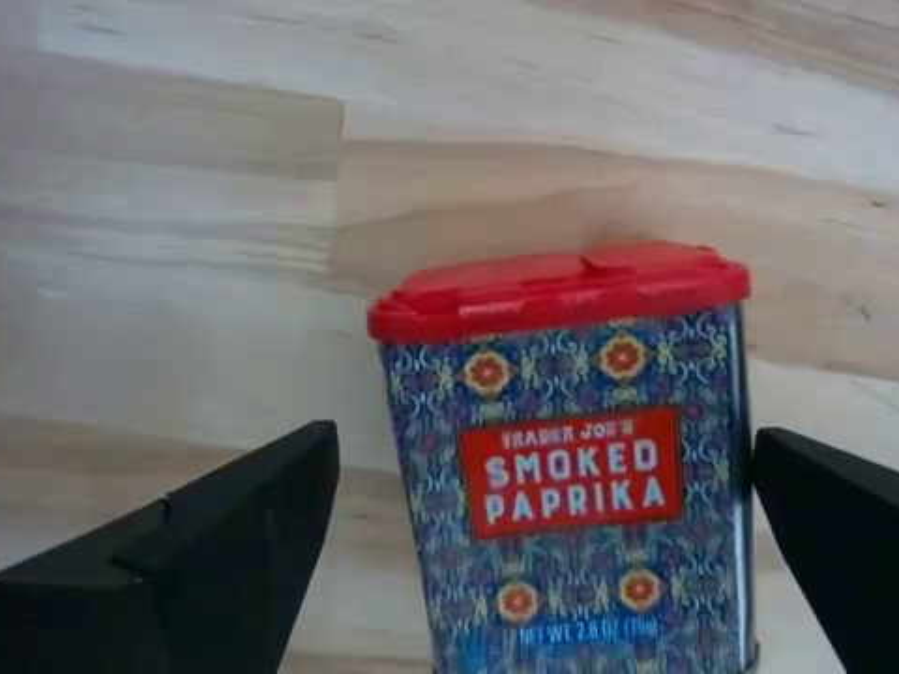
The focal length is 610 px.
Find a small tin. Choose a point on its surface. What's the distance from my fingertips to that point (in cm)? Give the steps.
Where the fingertips would meet: pixel (548, 448), depth: about 11.0 cm
Small tin: pixel (564, 356), depth: about 10.1 cm
Ahead = object depth - fingertip depth = 10.1 - 11.0 = -0.9 cm
Right of the fingertips: about 0.2 cm
Down from the fingertips: about -1.7 cm
Distance = sqrt(ahead^2 + right^2 + down^2) = sqrt((-0.9)^2 + 0.2^2 + (-1.7)^2) = 1.9 cm
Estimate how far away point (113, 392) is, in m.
0.15
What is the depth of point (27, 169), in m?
0.14
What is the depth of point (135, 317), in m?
0.15
